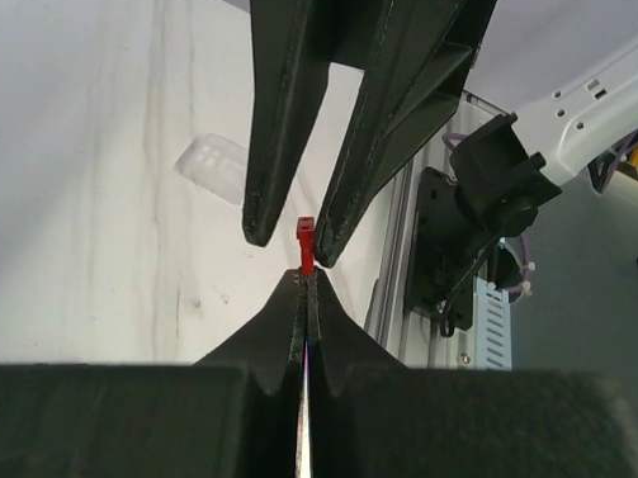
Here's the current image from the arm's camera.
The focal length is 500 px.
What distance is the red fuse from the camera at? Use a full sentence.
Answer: The estimated depth of the red fuse from the camera is 5.5 inches.
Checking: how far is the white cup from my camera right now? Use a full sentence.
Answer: I don't see the white cup anywhere in the frame.
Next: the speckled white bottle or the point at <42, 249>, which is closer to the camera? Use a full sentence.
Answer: This image doesn't seem to have a speckled white bottle in it.
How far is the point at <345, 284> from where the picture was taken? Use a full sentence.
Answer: The point at <345, 284> is at a depth of 17.8 inches.
